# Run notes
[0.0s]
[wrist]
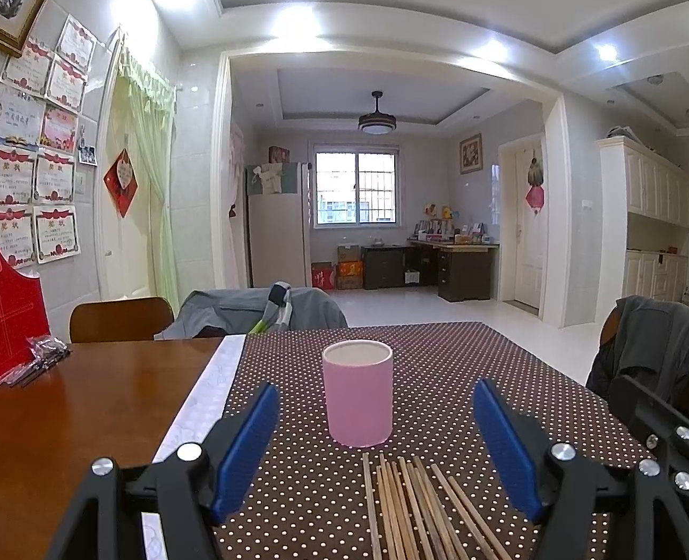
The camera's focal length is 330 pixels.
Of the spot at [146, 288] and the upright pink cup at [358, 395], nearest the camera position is the upright pink cup at [358, 395].
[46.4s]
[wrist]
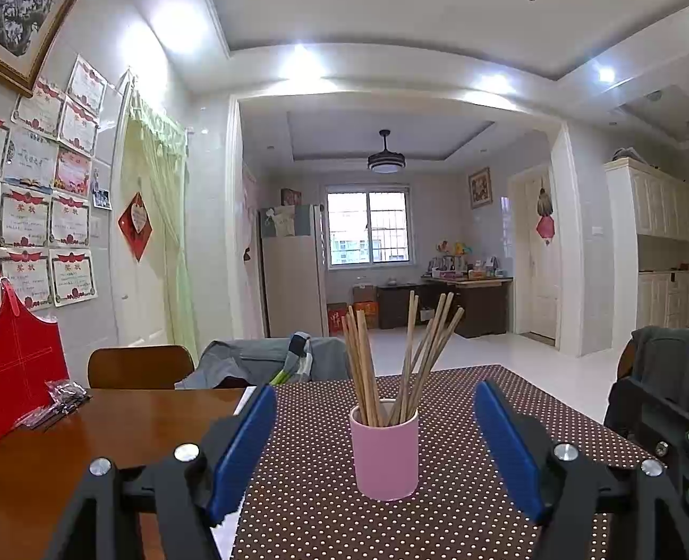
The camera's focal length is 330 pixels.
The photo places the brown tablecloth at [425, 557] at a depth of 0.2 m.
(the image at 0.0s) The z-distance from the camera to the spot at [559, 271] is 2.7 m.
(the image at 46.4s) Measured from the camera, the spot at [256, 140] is 3.1 m away.
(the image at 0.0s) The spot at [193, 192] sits 2.2 m from the camera.
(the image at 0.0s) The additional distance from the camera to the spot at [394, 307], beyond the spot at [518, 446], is 3.5 m.
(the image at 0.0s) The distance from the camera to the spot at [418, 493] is 0.3 m.
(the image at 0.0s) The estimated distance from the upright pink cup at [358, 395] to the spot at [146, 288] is 2.2 m.
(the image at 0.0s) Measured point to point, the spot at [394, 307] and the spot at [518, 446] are 3.6 m apart.
